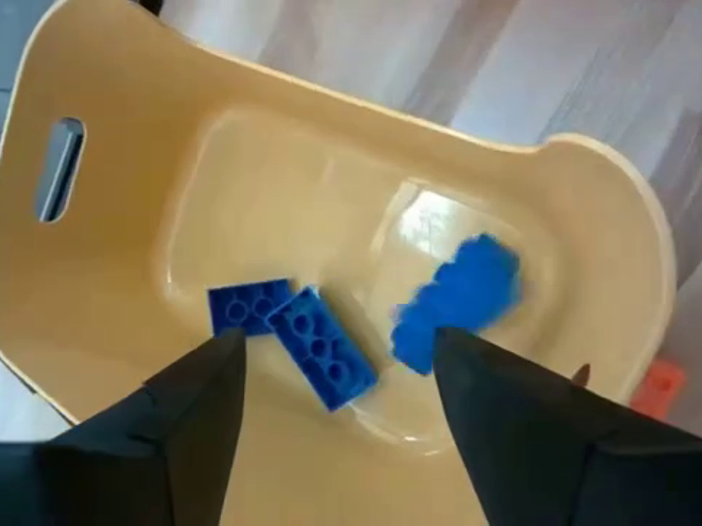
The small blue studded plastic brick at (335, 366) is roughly 3 centimeters across.
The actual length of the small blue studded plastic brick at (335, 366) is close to 6 centimeters.
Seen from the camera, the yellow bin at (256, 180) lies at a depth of 31 centimeters.
